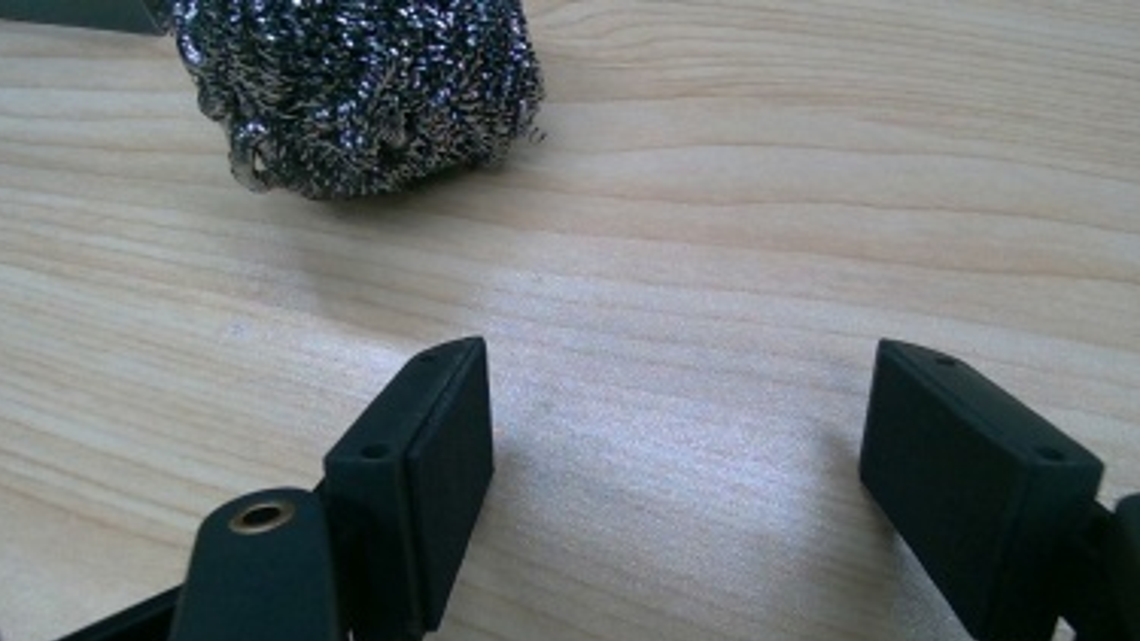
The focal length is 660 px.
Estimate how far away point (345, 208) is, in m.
0.134
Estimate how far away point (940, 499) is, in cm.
7.6
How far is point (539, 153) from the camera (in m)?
0.142
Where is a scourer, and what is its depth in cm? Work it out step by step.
Pixel: (360, 92)
Edges: (199, 100), (539, 100)
Apparent size = 539 − 199 = 340 px
Real size ≈ 5.6 cm
Depth = focal length × real size ÷ apparent size = 660 × 5.6 ÷ 340 = 10.9 cm
